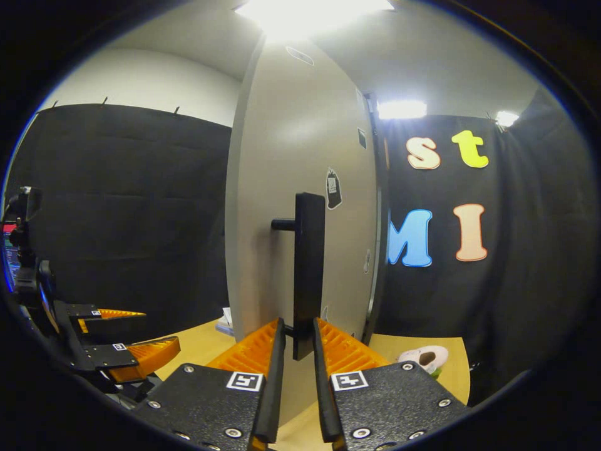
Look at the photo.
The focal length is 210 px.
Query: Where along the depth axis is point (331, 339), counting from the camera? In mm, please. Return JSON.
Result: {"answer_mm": 92}
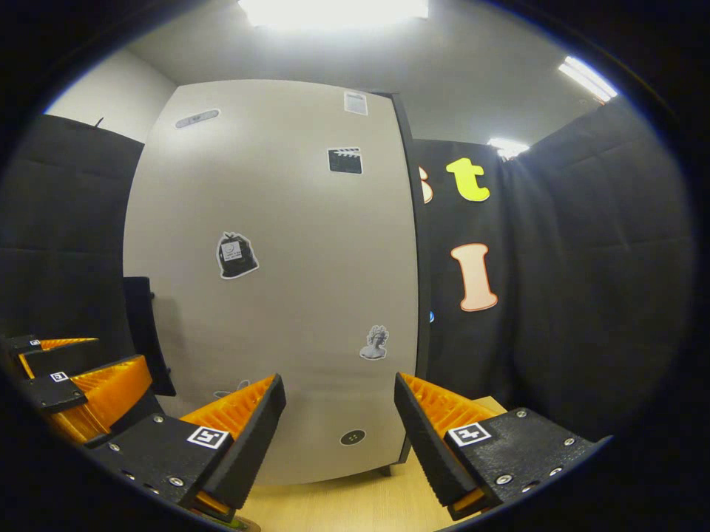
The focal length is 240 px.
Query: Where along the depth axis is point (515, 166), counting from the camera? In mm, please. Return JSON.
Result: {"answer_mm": 851}
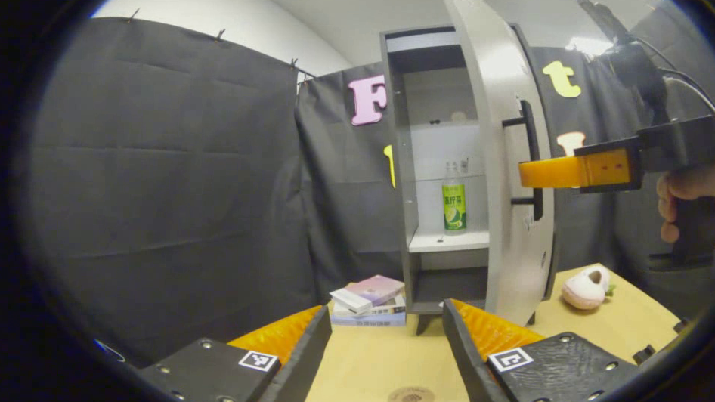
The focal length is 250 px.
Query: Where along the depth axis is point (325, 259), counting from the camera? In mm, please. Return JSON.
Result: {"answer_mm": 1333}
